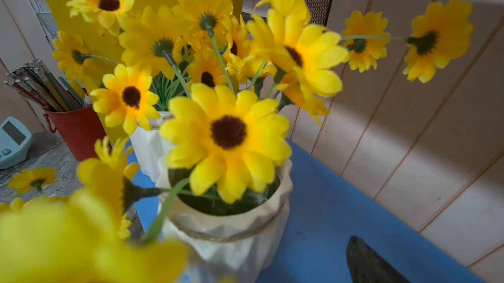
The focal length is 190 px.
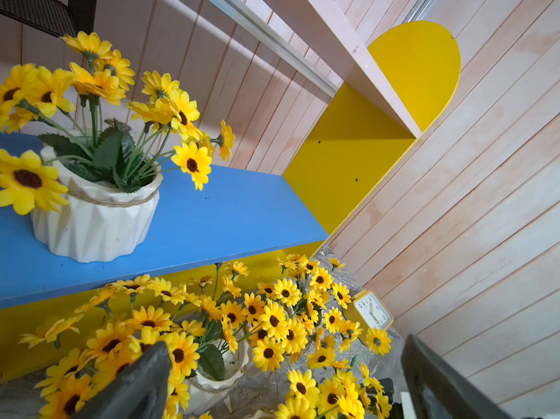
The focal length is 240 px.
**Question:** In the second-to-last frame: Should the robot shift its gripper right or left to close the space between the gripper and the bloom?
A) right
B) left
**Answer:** A)

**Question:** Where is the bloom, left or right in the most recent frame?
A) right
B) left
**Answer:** B)

